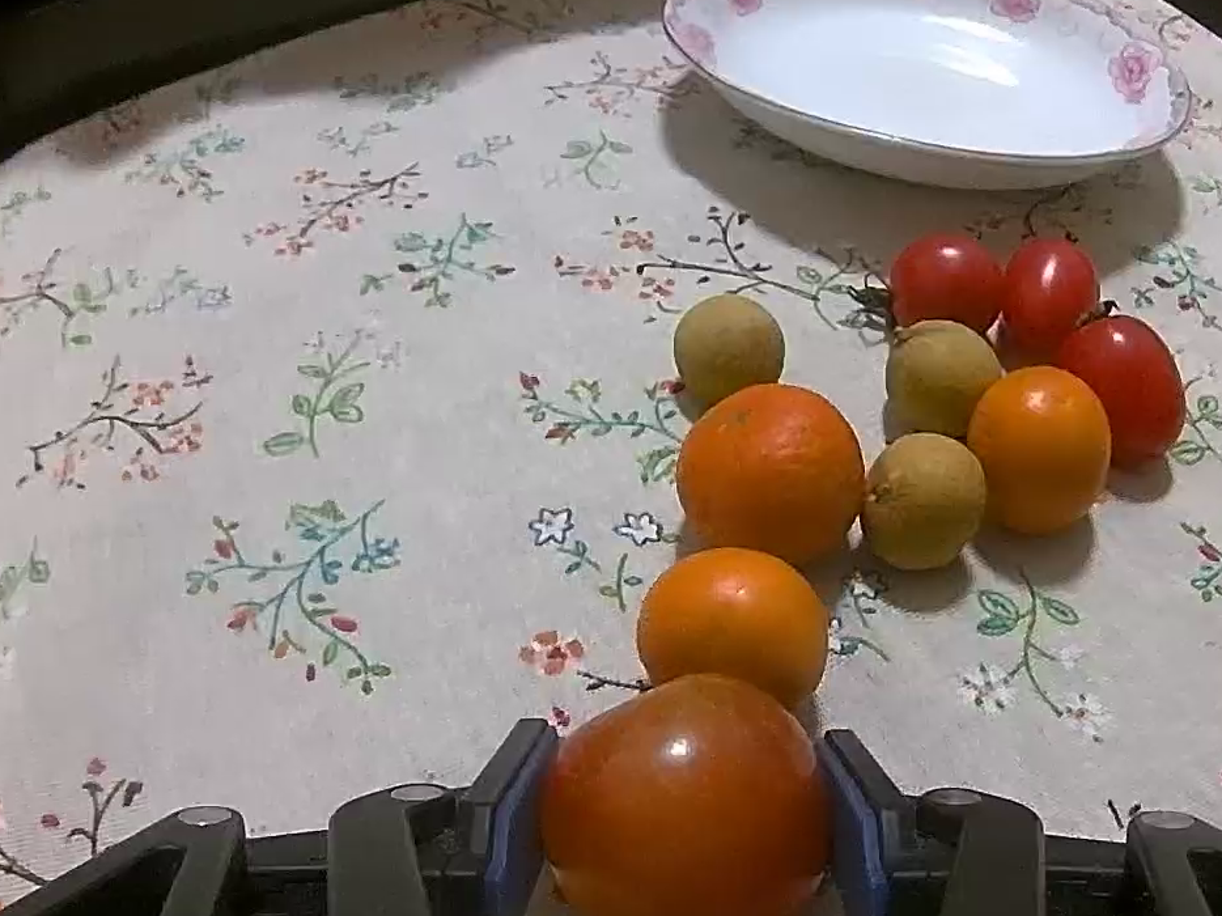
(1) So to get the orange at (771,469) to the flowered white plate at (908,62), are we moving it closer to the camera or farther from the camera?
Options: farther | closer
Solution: farther
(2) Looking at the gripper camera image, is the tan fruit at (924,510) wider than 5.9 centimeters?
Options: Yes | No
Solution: No
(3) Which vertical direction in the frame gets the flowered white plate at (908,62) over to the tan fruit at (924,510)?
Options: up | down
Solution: down
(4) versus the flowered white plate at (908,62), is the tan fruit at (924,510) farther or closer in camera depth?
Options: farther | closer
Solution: closer
